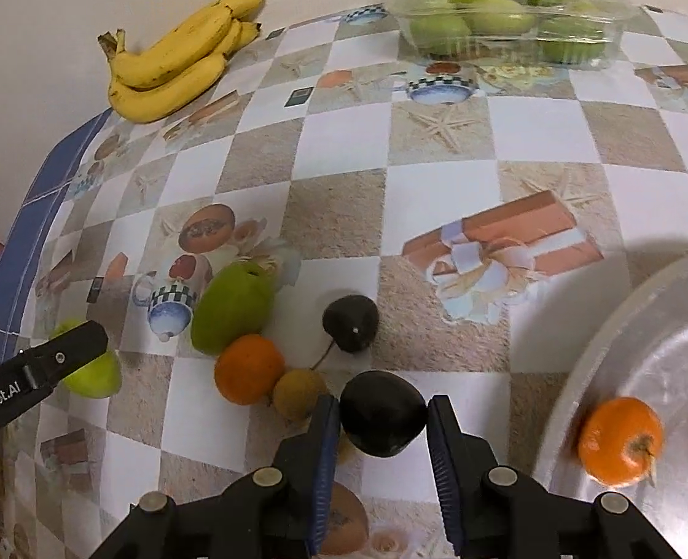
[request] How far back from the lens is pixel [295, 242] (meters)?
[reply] 0.226 m or so.
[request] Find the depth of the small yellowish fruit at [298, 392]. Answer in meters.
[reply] The small yellowish fruit at [298, 392] sits about 0.165 m away.
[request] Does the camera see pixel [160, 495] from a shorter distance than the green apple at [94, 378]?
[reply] Yes
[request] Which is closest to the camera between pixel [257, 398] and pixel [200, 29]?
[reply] It looks like pixel [257, 398] is nearer.
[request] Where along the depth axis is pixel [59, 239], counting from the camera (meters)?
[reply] That's 0.363 m.
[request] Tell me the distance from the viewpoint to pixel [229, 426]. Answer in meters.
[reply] Roughly 0.192 m from the viewpoint.
